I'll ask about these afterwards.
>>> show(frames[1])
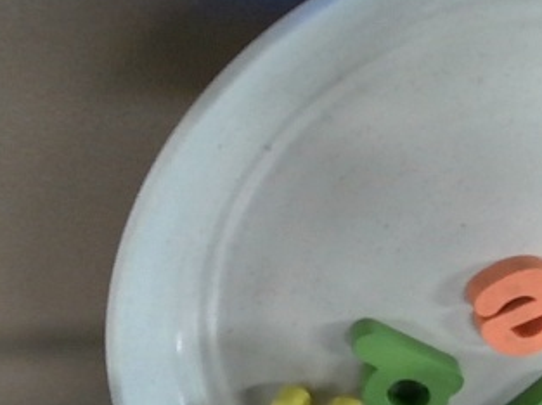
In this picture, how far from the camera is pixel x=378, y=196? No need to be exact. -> 16 centimetres
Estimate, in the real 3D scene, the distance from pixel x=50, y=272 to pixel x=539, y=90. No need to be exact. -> 13 centimetres
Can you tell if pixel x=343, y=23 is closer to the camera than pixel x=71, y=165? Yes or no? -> Yes
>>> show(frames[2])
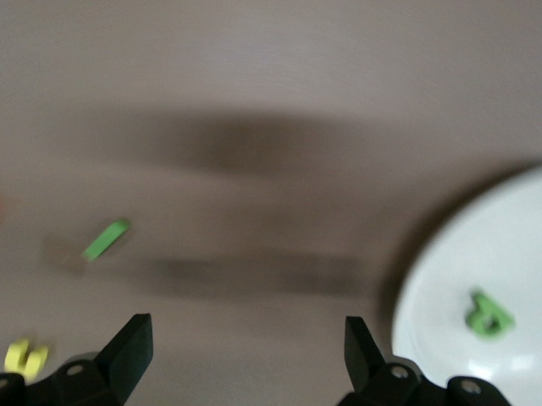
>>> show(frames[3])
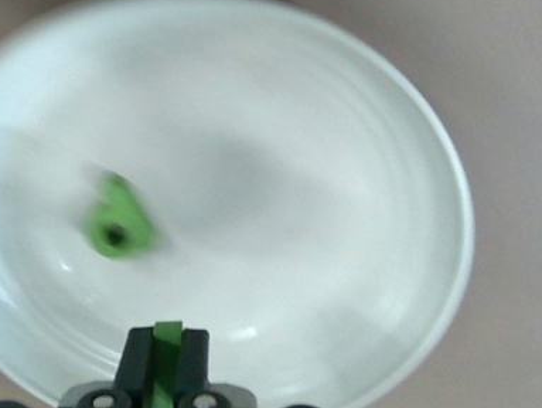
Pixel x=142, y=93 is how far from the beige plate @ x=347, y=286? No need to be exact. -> 12 centimetres
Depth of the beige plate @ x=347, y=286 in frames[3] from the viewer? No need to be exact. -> 24 centimetres
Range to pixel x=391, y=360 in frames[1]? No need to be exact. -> 17 centimetres
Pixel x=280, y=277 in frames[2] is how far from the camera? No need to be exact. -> 22 centimetres
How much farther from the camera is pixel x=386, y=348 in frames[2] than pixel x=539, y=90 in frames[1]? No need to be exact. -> 8 centimetres
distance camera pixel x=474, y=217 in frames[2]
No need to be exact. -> 18 centimetres
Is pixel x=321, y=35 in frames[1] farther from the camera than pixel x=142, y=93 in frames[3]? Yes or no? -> No
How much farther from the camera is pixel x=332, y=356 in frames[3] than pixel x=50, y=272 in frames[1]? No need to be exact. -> 7 centimetres
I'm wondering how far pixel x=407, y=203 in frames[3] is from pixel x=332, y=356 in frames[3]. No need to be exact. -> 8 centimetres
